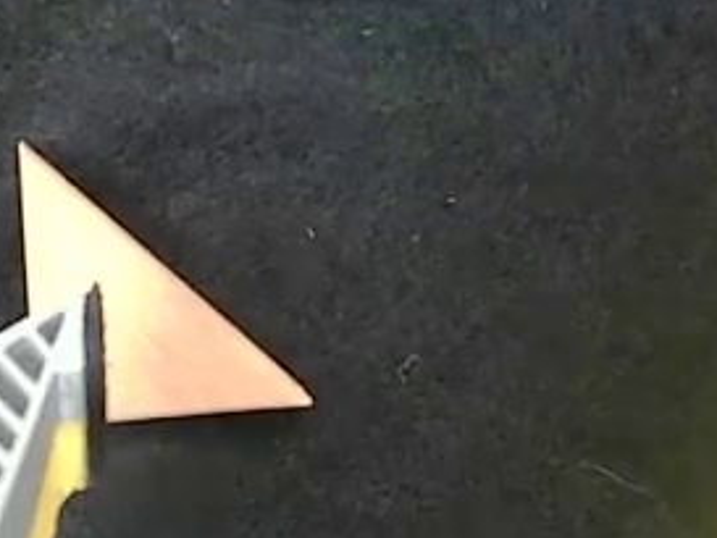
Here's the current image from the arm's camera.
Operator: Need depth of the small tan triangle @ (143,326) from the camera.
[1] 14.1 centimeters [2] 4.1 centimeters [3] 9.3 centimeters [4] 6.1 centimeters
Robot: 1
Operator: Point (311,124) is how far from the camera?
[1] 7.2 centimeters [2] 3.3 centimeters [3] 15.8 centimeters [4] 34.4 centimeters
Robot: 3
Operator: Quick one: depth of point (248,59)?
[1] 44.3 centimeters [2] 74.9 centimeters [3] 26.2 centimeters [4] 15.5 centimeters
Robot: 4
Operator: For this image, determine the depth of point (424,497).
[1] 11.7 centimeters [2] 8.3 centimeters [3] 16.4 centimeters
Robot: 3
Operator: From the viewpoint of this shot, is point (555,64) under 6.8 centimeters away?
[1] No [2] Yes
Robot: 1
